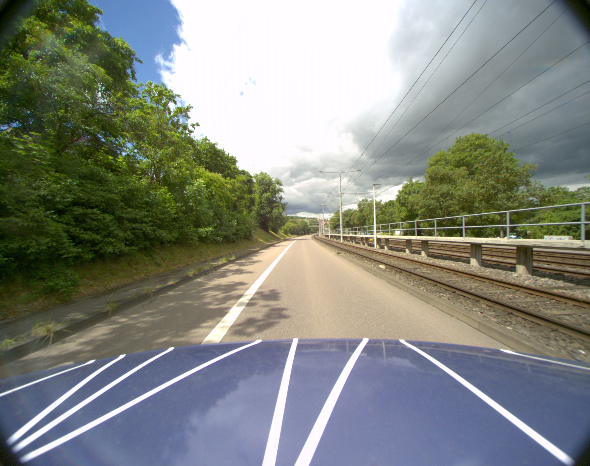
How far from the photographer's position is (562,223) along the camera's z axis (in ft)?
130

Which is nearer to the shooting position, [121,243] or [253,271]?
[121,243]

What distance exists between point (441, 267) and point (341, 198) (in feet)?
79.4

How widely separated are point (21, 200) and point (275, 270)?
7367 mm

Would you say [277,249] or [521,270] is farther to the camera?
[277,249]

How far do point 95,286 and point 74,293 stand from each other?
624 millimetres

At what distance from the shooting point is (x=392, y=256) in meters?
11.8

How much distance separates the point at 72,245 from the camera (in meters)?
5.56

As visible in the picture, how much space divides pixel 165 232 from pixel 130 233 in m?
1.97

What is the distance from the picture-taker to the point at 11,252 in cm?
400

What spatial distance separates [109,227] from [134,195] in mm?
2550

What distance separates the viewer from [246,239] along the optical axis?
84.0ft

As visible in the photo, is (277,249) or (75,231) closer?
(75,231)

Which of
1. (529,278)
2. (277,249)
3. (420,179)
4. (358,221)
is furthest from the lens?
(358,221)

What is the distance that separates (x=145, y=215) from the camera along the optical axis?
8.59 m

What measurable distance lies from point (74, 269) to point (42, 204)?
1833 mm

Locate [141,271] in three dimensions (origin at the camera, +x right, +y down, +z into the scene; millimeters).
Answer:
(-5566, 1298, 7479)

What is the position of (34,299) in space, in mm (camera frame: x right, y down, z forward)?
(-5435, 1334, 4312)

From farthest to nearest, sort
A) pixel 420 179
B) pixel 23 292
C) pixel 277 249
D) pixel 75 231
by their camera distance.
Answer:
pixel 420 179 > pixel 277 249 > pixel 75 231 > pixel 23 292

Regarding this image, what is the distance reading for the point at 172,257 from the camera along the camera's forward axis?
32.0 feet

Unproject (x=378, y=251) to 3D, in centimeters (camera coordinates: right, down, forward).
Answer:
(635, 127, 1590)

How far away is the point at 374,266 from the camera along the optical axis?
9184 millimetres

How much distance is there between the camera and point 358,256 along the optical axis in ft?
43.4
